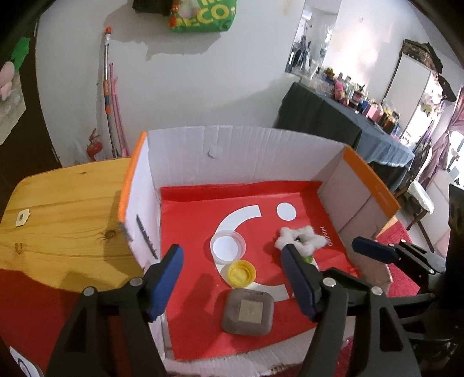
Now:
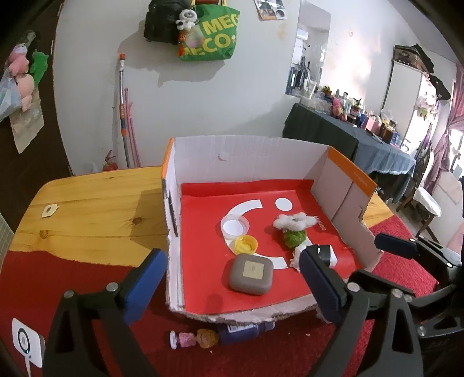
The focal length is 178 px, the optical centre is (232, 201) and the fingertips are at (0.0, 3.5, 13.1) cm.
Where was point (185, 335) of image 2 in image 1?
out of view
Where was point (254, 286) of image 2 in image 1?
[251, 330]
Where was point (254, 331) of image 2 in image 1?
out of view
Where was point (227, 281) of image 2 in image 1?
[219, 322]
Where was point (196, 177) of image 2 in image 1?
[180, 178]
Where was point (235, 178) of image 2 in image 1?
[229, 179]
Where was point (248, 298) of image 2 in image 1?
[244, 341]
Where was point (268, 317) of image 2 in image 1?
[267, 369]
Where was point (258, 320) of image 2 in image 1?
[255, 373]
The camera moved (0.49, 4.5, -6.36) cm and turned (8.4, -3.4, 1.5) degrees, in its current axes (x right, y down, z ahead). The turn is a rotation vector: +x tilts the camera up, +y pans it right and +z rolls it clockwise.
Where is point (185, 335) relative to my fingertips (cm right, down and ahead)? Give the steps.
Match in image 1: out of view, so can't triangulate
Estimated depth ≈ 13.5 cm
Right of the camera ≈ -4.7 cm
Down from the camera ≈ 13.4 cm
From the fingertips = (right, down, depth) − fingertips = (-4.7, 13.4, 13.5) − (0.0, 3.5, 13.1) = (-4.7, 9.9, 0.4) cm
Between the fingers? no
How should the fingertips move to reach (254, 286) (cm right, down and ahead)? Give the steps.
Match in image 1: (251, 330)
Lens distortion: too large to triangulate
Estimated depth ≈ 17.5 cm
Right of the camera ≈ 2.3 cm
Down from the camera ≈ 9.2 cm
From the fingertips = (right, down, depth) − fingertips = (2.3, 9.2, 17.5) − (0.0, 3.5, 13.1) = (2.3, 5.7, 4.4) cm
Between the fingers? no
